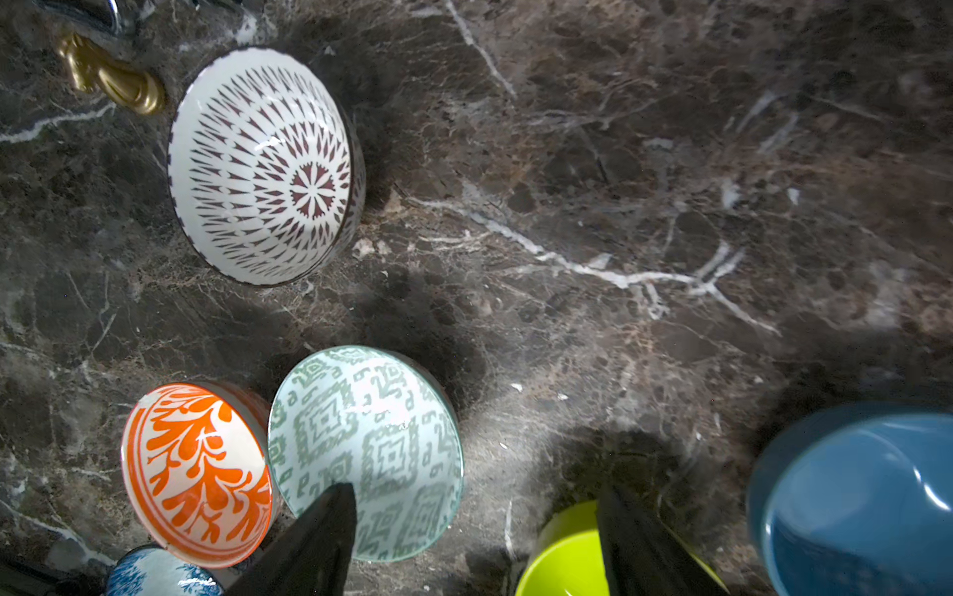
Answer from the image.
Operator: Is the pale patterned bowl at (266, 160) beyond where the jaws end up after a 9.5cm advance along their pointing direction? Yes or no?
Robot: Yes
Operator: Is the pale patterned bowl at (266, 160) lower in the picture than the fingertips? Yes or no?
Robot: No
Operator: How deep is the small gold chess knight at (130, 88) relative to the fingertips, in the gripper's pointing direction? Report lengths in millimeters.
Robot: ~205mm
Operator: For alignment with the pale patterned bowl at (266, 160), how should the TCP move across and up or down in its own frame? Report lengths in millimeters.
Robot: 133mm left, 70mm up
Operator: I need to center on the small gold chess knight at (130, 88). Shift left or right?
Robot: Left
